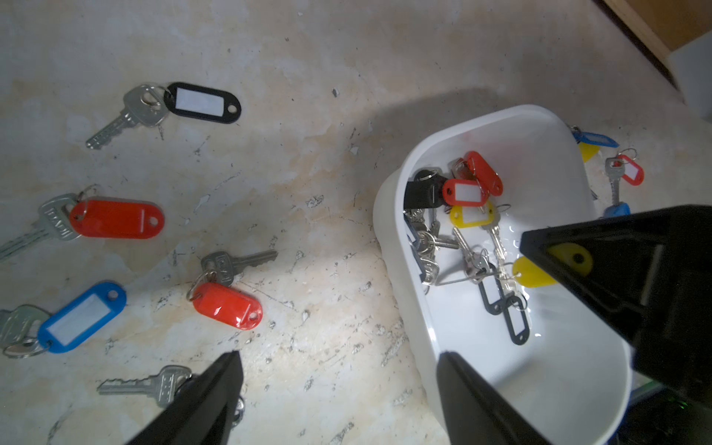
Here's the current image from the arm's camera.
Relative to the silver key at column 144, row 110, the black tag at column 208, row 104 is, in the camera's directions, 0.038 m right, 0.008 m up and 0.010 m forward.
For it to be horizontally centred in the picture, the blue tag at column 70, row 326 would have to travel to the right.
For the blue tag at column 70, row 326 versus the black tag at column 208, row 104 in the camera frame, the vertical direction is down.
